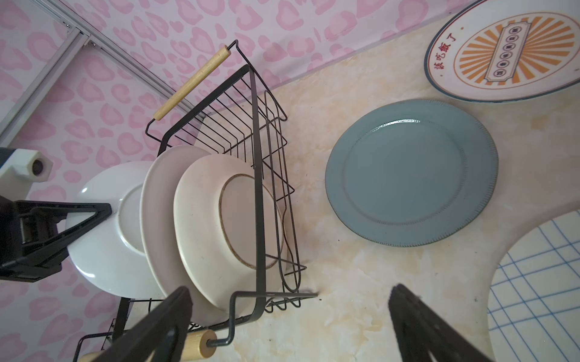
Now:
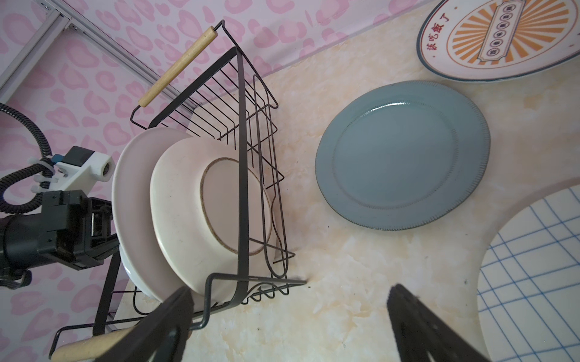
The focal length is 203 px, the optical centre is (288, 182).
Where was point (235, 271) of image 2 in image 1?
[253, 288]
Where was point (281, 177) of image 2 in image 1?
[291, 190]
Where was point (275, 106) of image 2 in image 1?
[285, 118]
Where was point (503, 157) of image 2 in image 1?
[511, 177]
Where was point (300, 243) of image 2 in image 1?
[311, 255]
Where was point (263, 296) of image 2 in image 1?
[275, 307]
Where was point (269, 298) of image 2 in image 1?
[281, 310]
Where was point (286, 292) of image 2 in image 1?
[298, 305]
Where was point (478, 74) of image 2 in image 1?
[486, 95]
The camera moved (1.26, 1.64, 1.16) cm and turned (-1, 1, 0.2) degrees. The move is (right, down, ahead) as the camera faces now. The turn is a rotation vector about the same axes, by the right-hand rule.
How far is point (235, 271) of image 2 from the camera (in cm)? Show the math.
Same point in image 1: (253, 288)
Lens distortion: small, but non-square pixels can throw off triangulation
Depth ≈ 22.5 cm
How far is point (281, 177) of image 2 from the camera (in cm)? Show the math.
Same point in image 1: (291, 190)
Lens distortion: small
With the camera's turn undone = (291, 190) rotated by (1, -1, -0.2) degrees = (287, 186)
Disparity in y = 186 − 177 = 9 px, too small to triangulate
Depth ≈ 41.9 cm
